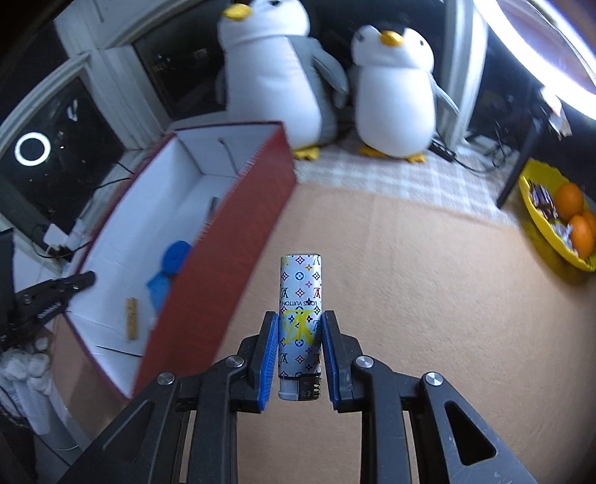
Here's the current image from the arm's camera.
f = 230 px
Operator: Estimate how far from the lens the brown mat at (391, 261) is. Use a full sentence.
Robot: From the viewpoint of this photo, the brown mat at (391, 261) is 0.24 m away.
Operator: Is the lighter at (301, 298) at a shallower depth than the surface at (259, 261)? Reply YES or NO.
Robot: YES.
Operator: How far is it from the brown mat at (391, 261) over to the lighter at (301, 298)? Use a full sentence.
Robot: Measured point to point, the brown mat at (391, 261) and the lighter at (301, 298) are 0.16 m apart.
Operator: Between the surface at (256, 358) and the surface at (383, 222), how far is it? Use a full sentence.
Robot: A straight line from the surface at (383, 222) to the surface at (256, 358) would be 0.23 m long.
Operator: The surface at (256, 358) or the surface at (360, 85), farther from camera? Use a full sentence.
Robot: Of the surface at (256, 358) and the surface at (360, 85), the camera is farther from the surface at (360, 85).
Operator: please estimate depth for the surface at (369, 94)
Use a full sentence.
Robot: The depth of the surface at (369, 94) is 0.23 m.
